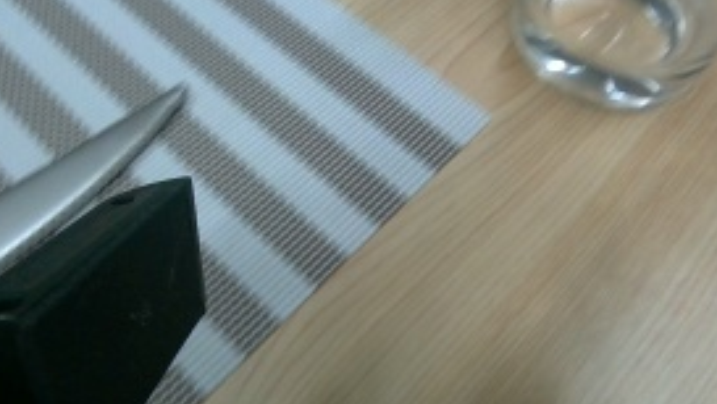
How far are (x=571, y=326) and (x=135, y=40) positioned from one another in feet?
0.501

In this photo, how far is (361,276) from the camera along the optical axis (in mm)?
146

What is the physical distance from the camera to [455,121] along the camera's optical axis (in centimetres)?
16.7

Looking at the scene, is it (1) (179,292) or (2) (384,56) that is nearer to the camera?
(1) (179,292)

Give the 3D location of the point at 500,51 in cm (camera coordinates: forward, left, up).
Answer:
(17.9, -4.6, 4.9)

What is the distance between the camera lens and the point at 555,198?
0.509 feet

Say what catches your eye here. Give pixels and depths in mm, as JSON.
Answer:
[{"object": "knife", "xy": [19, 216], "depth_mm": 152}]

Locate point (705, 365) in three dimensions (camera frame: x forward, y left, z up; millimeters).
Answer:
(134, -86, -41)

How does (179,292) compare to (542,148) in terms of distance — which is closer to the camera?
(179,292)

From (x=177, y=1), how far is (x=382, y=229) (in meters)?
0.104

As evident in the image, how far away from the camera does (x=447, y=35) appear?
0.182 metres

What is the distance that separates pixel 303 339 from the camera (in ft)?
0.459

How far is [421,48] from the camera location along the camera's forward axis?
180 mm

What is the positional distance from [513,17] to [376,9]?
4.5cm

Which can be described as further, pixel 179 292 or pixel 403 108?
pixel 403 108

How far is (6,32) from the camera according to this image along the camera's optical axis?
184 mm

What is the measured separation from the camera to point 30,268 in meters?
0.069

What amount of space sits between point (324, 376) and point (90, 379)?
0.074 meters
